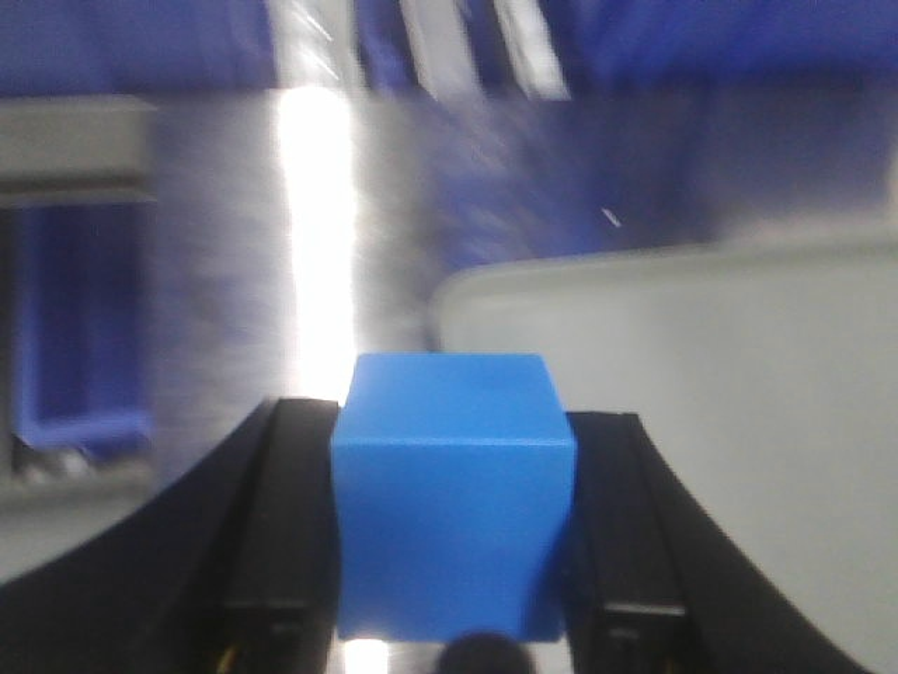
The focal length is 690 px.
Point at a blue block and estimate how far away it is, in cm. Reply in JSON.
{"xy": [453, 448], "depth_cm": 8.9}
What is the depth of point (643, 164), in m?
0.414
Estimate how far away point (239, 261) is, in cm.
33.9
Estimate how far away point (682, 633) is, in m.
0.072
